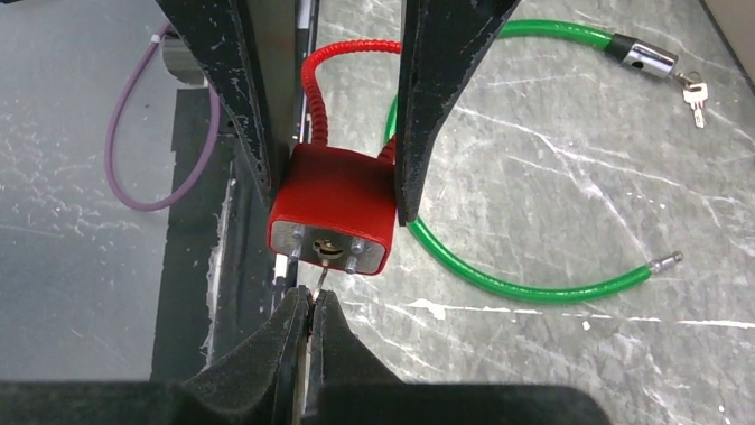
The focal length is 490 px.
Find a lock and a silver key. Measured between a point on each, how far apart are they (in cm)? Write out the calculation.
Lock: pixel (331, 230), depth ≈ 12.6 cm
Silver key: pixel (693, 90), depth ≈ 44.1 cm
Difference in the image plane ≈ 35.9 cm
Depth difference = 44.1 − 12.6 = 31.5 cm
Distance = √(difference in the image plane² + depth difference²) = √(35.9² + 31.5²) = 47.8 cm
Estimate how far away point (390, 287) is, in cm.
43.8
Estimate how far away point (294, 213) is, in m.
0.13
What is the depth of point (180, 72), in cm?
48.7
